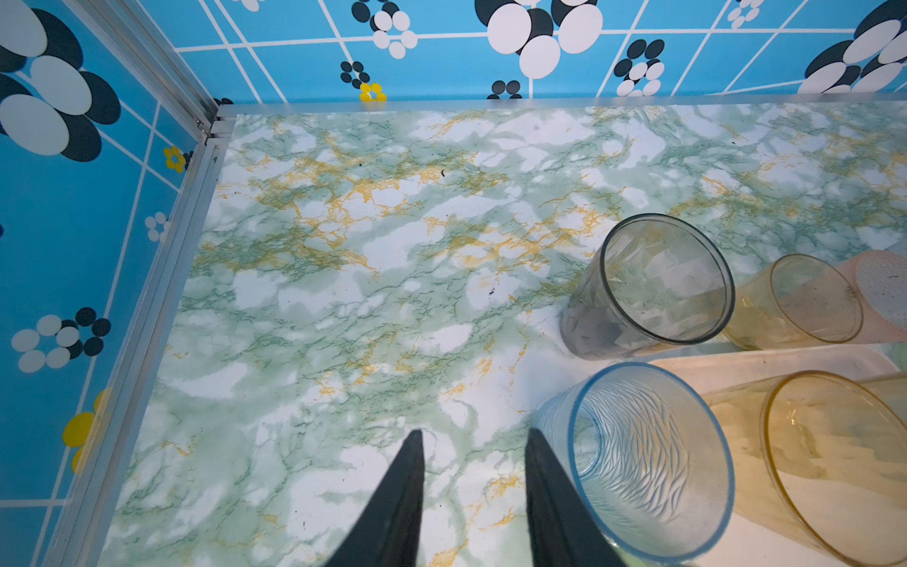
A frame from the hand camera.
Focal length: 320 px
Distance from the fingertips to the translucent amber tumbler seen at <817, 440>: 24 centimetres.
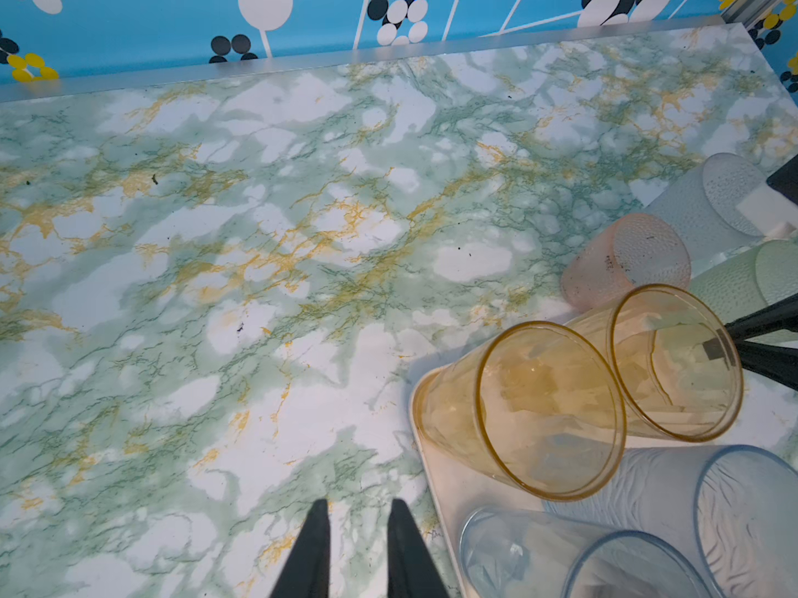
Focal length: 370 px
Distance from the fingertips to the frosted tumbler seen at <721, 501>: 28 centimetres.
